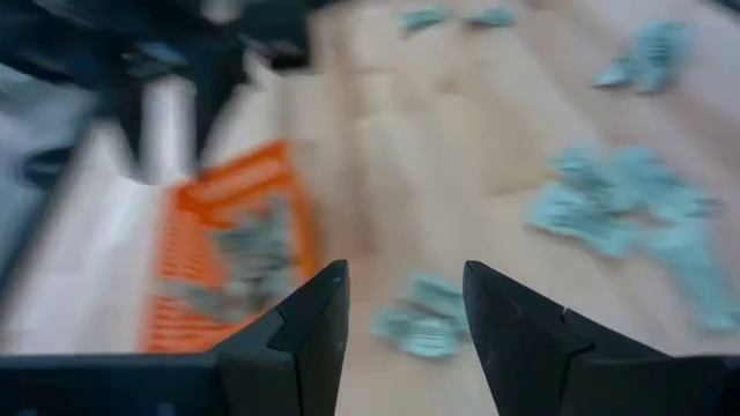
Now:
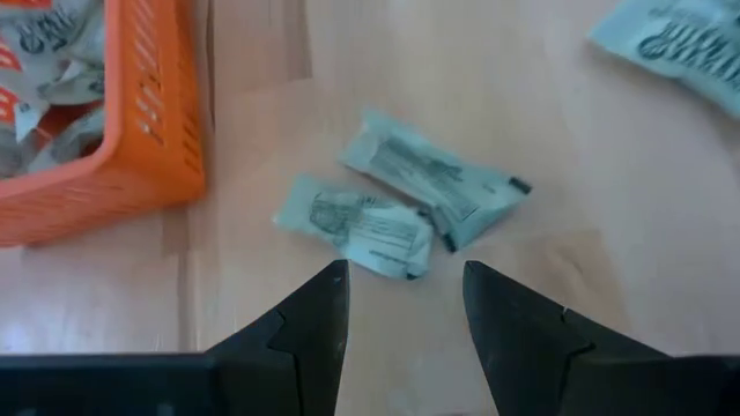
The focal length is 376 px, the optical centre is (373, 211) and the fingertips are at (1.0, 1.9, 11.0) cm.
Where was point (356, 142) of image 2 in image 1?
[408, 286]
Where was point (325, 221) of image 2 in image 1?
[394, 330]
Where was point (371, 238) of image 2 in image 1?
[418, 337]
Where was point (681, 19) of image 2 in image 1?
[568, 206]
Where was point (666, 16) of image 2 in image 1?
[561, 205]
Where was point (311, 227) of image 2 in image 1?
[386, 333]
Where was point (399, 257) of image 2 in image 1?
[435, 345]
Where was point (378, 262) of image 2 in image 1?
[422, 349]
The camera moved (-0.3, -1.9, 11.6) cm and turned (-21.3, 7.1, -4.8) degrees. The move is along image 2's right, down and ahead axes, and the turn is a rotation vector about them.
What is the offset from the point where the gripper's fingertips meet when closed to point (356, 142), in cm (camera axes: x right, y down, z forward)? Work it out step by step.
Match in image 1: (408, 286)
Lens distortion: small
With the camera's turn undone = (408, 286) rotated by (21.3, -7.1, 4.8) degrees = (360, 145)
Shift in x = 360 - 356 = 4 px, too small to triangulate
Depth ≈ 13.9 cm
Right of the camera = (x - centre x) × depth / focal length = (356 - 373) × 13.9 / 376 = -0.6 cm
Down from the camera = (y - centre y) × depth / focal length = (142 - 211) × 13.9 / 376 = -2.6 cm
From the fingertips = (right, down, depth) - fingertips = (-0.6, -2.6, 13.9) - (1.0, 1.9, 11.0) = (-1.6, -4.5, 2.9) cm
Between the fingers? no
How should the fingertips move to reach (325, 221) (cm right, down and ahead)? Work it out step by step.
Match in image 1: (394, 330)
Lens distortion: small
With the camera's turn undone = (394, 330) rotated by (21.3, -7.1, 4.8) degrees = (343, 186)
Shift in y = 186 - 221 = -35 px
Pixels from centre = 186 - 211 = -25 px
Depth = (focal length × move down - pixels from centre × move ahead) / shift = (376 × (-1.9) - (-25) × 11.6) / (-35) = (-714.4 - (-290)) / (-35) = -424.4 / (-35) = 12.1 cm
Right of the camera = (x - centre x) × depth / focal length = (325 - 373) × 12.1 / 376 = -1.5 cm
Down from the camera = (y - centre y) × depth / focal length = (221 - 211) × 12.1 / 376 = 0.3 cm
From the fingertips = (right, down, depth) - fingertips = (-1.5, 0.3, 12.1) - (1.0, 1.9, 11.0) = (-2.5, -1.6, 1.1) cm
Between the fingers? no
